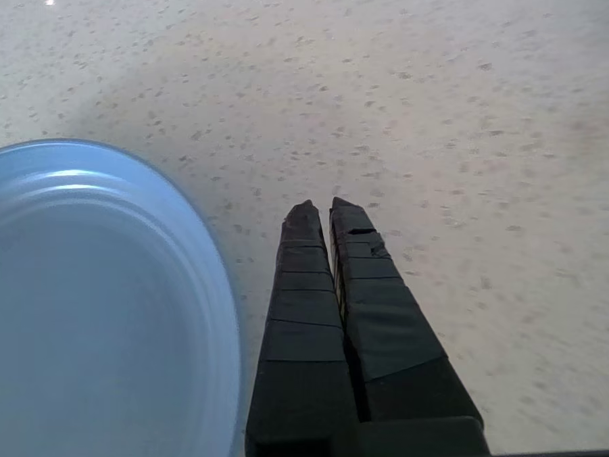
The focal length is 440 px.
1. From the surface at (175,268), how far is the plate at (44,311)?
66 millimeters
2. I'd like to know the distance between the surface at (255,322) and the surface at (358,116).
101 millimeters
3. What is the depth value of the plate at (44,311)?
189 millimeters
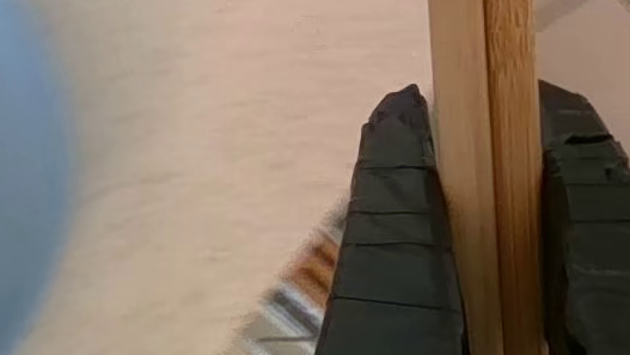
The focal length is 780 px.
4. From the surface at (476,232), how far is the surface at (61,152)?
191 millimeters
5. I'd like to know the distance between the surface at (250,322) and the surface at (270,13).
115 millimeters
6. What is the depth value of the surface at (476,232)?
104 millimeters
